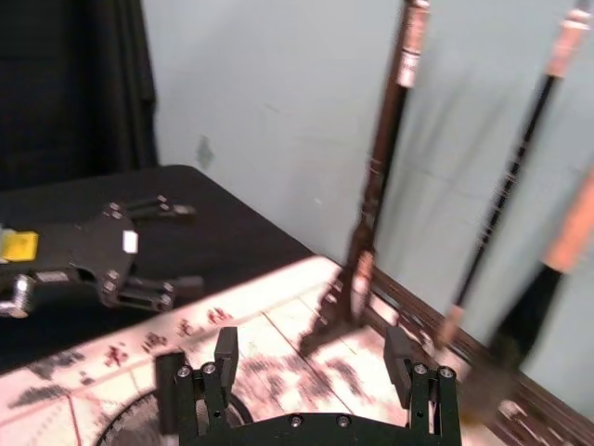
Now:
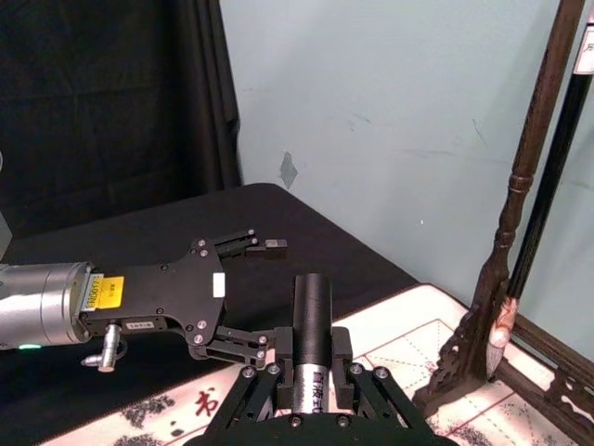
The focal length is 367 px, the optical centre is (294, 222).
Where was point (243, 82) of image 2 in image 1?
[161, 62]
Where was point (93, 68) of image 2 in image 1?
out of view
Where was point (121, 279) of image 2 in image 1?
[33, 235]
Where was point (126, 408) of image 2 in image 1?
[36, 363]
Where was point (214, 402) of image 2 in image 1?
[124, 355]
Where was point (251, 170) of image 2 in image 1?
[168, 151]
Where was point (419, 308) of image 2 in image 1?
[313, 275]
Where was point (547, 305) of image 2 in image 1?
[406, 267]
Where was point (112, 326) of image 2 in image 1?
[24, 276]
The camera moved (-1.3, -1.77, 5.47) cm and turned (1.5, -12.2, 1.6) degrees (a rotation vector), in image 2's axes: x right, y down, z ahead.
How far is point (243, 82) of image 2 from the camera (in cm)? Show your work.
In image 1: (161, 62)
Lens distortion: small
Corrected for the turn = (161, 62) rotated by (-1.5, 12.2, -1.6) degrees = (241, 84)
Parallax in x = 241 - 243 = -2 px, too small to triangulate
Depth by eye ≈ 74.0 cm
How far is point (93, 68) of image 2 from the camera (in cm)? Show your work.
In image 1: out of view, so can't triangulate
Depth by eye ≈ 66.3 cm
